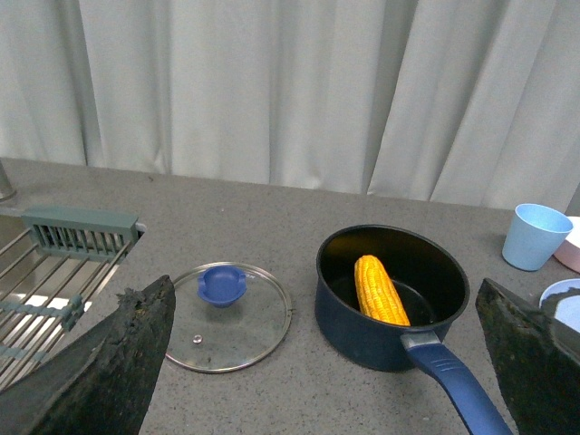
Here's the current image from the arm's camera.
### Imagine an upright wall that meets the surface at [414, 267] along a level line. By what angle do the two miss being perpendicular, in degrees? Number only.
84

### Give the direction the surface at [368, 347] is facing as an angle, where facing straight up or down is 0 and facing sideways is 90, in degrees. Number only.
85

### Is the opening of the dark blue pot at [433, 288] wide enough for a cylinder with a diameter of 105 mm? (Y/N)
Y

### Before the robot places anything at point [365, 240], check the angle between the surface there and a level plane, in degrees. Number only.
83

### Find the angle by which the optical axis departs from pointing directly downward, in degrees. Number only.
57

